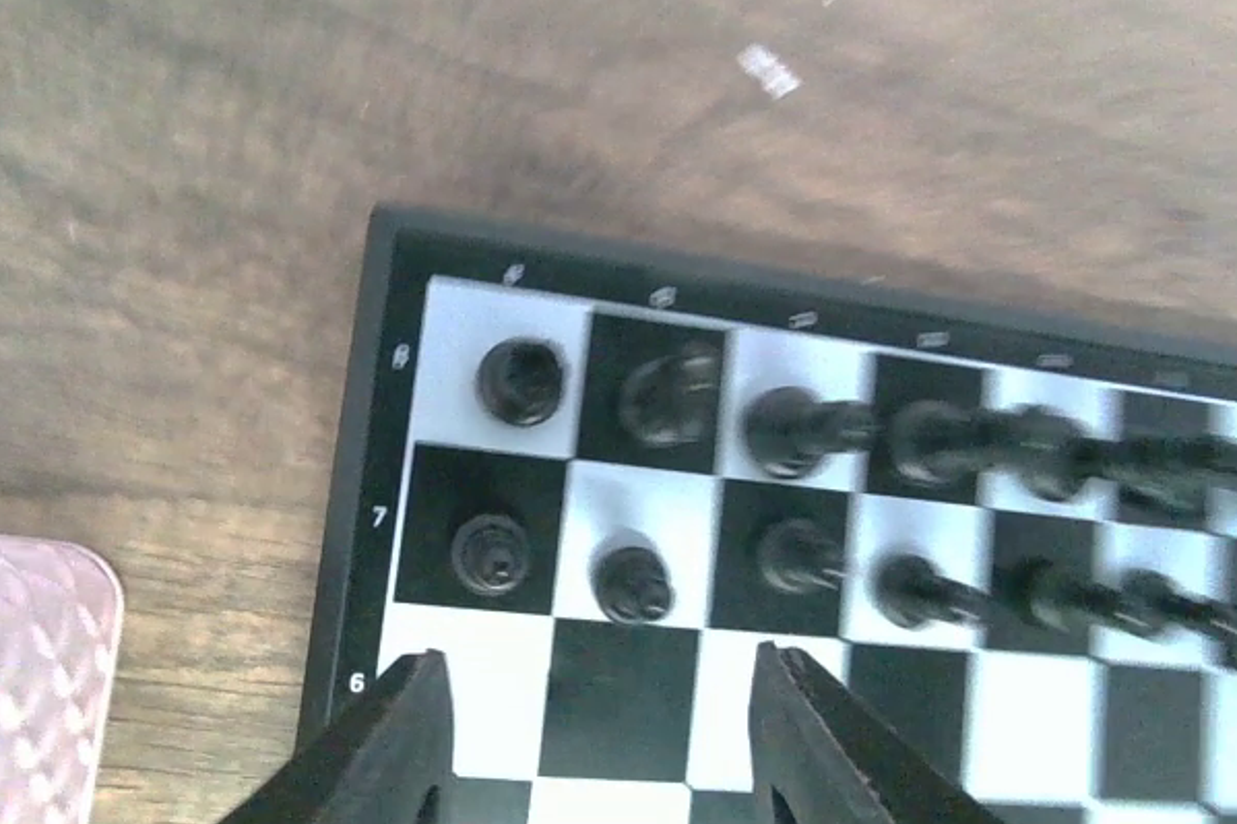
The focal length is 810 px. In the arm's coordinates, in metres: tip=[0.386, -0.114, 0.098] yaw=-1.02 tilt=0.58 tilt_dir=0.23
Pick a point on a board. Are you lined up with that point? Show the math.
Board: at (601, 763)
Going straight down, the gripper lands at: (535, 616)
Error right in the picture ≈ 0.014 m
Error up in the picture ≈ -0.029 m
Picture right, in the arm's axes = (cos(yaw), sin(yaw)) = (cos(-1.02), sin(-1.02)) = (0.523, -0.852)
Picture up, in the arm's axes = (-sin(yaw), cos(yaw)) = (0.852, 0.523)
Move = error right × picture right + error up × picture up = 0.014 × (0.523, -0.852) + (-0.029) × (0.852, 0.523) = (-0.017, -0.027) m
Goal = tip + move = (0.386, -0.114) + (-0.017, -0.027) = (0.369, -0.141) m
Length of the move = √((-0.017)² + (-0.027)²) = 0.032 m
Lined up (within 0.02 m)? 0.032 ≥ 0.02, so no
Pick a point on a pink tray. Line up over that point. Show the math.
Pink tray: at (23, 612)
Going straight down, the gripper lands at: (535, 616)
Error right in the picture ≈ -0.083 m
Error up in the picture ≈ 0.006 m
Picture right, in the arm's axes = (cos(yaw), sin(yaw)) = (cos(-1.02), sin(-1.02)) = (0.523, -0.852)
Picture up, in the arm's axes = (-sin(yaw), cos(yaw)) = (0.852, 0.523)
Move = error right × picture right + error up × picture up = -0.083 × (0.523, -0.852) + 0.006 × (0.852, 0.523) = (-0.038, 0.074) m
Goal = tip + move = (0.386, -0.114) + (-0.038, 0.074) = (0.348, -0.040) m
Length of the move = √((-0.038)² + 0.074²) = 0.083 m
Lined up before moving (within 0.02 m)? 0.083 ≥ 0.02, so no
